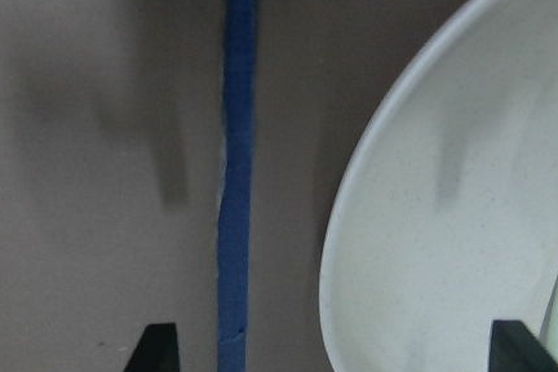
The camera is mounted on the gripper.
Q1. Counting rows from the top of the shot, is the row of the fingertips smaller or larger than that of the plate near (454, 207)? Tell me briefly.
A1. The row number is larger for the fingertips.

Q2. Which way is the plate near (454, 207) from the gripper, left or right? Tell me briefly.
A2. Right, I think.

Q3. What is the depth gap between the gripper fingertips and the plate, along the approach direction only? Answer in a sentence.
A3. That'd be 2.0 in.

